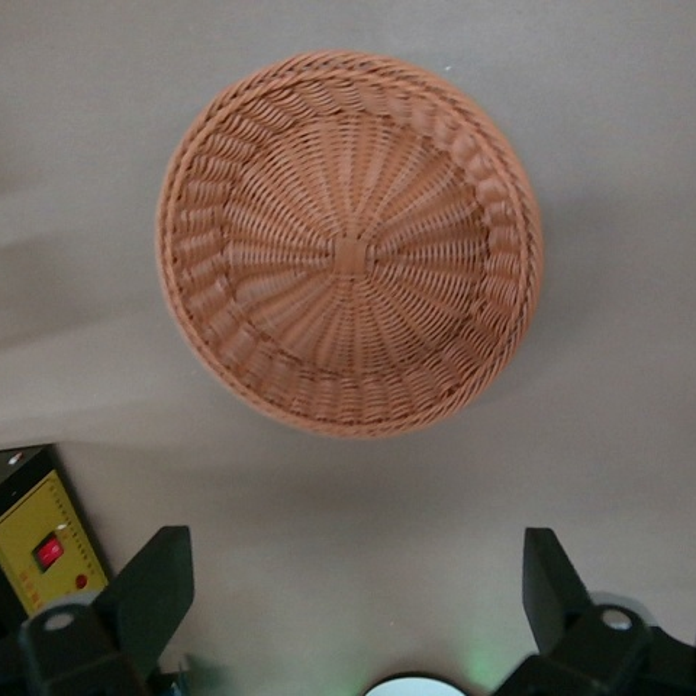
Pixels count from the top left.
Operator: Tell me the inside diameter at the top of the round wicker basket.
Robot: 273 millimeters
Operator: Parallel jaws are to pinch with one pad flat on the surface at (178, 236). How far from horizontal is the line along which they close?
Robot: 34 deg
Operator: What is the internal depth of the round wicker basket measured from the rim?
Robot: 46 millimeters
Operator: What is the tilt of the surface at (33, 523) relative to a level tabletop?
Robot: 89 deg
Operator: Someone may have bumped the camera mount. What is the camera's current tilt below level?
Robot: 67 deg
